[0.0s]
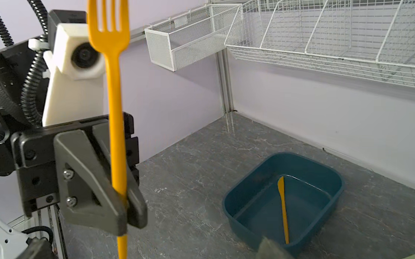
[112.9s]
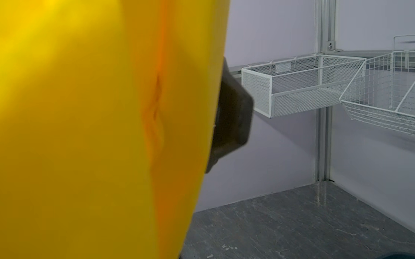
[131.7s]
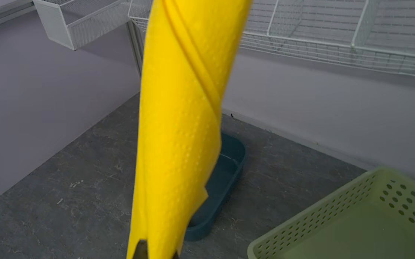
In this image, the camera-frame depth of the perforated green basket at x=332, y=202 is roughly 47.7 cm.
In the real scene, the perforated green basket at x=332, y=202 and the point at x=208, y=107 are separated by 46.9 cm, point to point.
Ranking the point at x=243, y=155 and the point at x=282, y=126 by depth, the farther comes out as the point at x=282, y=126.
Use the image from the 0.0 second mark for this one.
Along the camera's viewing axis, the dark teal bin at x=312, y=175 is 66.1 cm out.
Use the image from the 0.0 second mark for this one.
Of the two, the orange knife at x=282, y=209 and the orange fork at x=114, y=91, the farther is the orange knife.
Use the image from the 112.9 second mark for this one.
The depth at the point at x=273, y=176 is 91.9 cm.
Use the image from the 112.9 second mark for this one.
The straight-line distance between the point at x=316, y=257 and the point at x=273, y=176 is 29.4 cm.
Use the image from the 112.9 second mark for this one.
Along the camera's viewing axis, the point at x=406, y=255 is 57.4 cm out.
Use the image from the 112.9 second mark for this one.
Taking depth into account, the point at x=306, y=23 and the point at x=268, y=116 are 33.9 cm apart.
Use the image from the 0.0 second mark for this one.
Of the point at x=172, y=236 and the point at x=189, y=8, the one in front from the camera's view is the point at x=172, y=236.
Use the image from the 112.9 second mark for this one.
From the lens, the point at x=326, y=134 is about 93.8 cm away.
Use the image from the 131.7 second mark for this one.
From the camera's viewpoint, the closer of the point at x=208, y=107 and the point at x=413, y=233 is the point at x=208, y=107.
